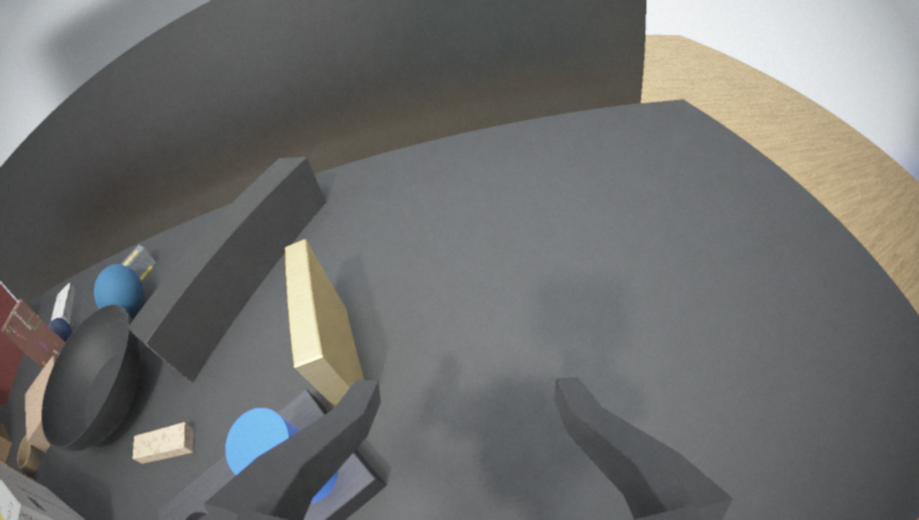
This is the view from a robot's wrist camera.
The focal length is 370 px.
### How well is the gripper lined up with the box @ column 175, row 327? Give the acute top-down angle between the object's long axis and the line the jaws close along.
71 degrees.

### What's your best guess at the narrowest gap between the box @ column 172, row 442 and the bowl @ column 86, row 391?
2 cm.

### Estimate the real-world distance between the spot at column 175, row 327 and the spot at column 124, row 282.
15 cm.

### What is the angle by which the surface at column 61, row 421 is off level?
54 degrees.

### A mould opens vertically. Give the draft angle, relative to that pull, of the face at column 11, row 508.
90 degrees.

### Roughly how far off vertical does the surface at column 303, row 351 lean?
90 degrees.

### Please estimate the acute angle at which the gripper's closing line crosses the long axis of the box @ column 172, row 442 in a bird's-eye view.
21 degrees.

